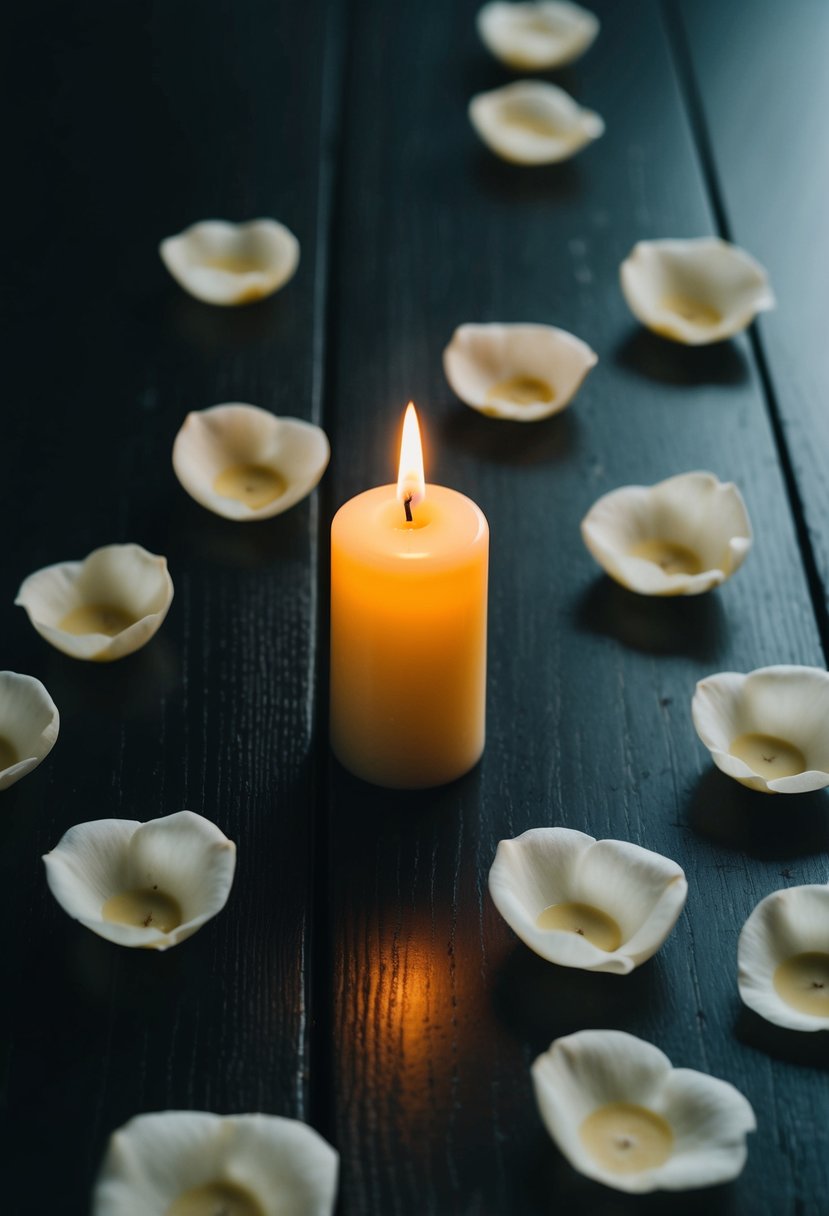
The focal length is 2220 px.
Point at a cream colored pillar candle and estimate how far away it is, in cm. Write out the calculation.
Pixel: (407, 628)
Edge pixels: (407, 788), (411, 405)
Span in pixels = √((411 - 407)² + (788 - 405)²) = 383 px
Actual span ≈ 11.5 cm
Distance from the camera = focal length × actual span / span in pixels = 2220 × 11.5 / 383 = 66.7 cm
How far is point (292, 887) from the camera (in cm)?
66.0
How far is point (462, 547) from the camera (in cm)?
65.5
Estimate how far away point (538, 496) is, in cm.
81.2
